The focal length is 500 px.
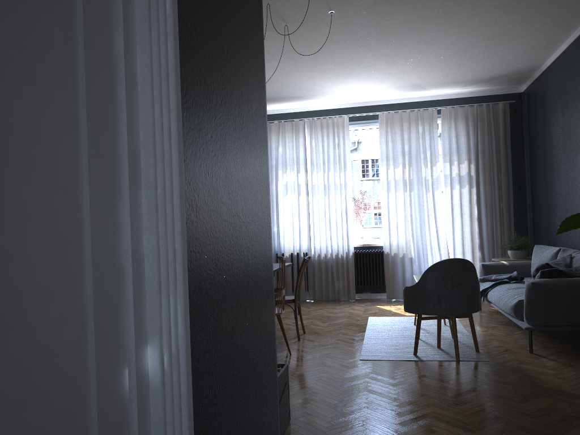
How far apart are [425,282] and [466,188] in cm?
366

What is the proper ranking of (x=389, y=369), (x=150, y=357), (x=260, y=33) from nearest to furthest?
(x=150, y=357)
(x=260, y=33)
(x=389, y=369)

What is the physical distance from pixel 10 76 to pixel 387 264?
6.99 meters

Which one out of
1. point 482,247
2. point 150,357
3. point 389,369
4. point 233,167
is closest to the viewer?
point 150,357

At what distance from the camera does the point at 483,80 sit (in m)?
6.75

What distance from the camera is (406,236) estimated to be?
24.1ft

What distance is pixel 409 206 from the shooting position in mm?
7384

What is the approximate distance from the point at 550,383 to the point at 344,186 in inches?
183

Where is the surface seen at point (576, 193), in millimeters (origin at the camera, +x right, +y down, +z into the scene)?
(3057, -336, 5351)

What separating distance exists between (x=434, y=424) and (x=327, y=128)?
550 centimetres

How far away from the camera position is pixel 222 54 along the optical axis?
165 centimetres

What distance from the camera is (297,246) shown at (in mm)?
7746

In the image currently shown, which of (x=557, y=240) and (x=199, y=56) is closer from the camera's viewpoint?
(x=199, y=56)

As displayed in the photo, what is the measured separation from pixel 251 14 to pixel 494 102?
244 inches

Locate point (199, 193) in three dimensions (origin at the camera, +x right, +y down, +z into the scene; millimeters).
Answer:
(-253, -89, 1397)

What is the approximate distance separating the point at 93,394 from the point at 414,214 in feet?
22.3

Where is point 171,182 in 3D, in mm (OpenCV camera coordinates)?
(-258, -94, 1099)

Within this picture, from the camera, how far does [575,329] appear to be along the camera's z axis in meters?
3.99

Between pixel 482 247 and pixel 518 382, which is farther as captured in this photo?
pixel 482 247

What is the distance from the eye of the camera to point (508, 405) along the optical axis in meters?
2.95

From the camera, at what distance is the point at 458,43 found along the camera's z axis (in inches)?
211

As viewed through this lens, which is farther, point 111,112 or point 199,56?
point 199,56

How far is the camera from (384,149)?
7.46m
